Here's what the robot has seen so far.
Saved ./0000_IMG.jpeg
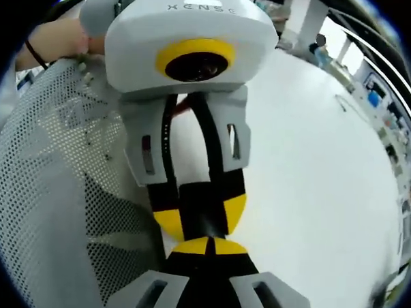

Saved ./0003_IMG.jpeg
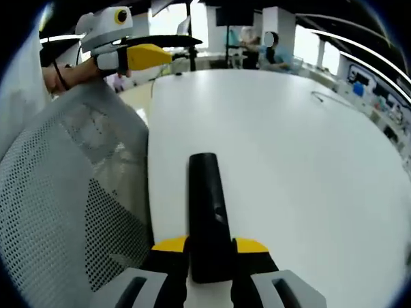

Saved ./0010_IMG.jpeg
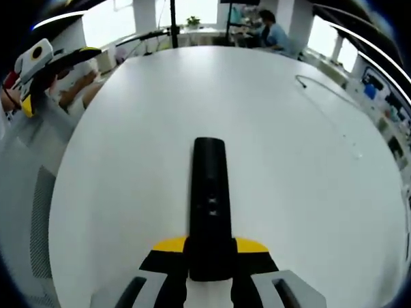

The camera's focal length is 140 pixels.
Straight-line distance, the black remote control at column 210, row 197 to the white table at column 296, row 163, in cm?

about 13.5 cm

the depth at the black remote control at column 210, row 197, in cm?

about 12.4 cm

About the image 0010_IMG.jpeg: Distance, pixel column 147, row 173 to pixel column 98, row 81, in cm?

about 119.3 cm

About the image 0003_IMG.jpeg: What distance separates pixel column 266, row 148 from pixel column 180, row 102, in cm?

about 25.1 cm

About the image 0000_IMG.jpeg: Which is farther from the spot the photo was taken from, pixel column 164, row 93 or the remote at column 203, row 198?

the remote at column 203, row 198

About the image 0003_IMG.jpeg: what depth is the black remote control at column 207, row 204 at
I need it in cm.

about 12.5 cm

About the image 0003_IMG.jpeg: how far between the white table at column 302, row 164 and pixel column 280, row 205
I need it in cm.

about 9.1 cm

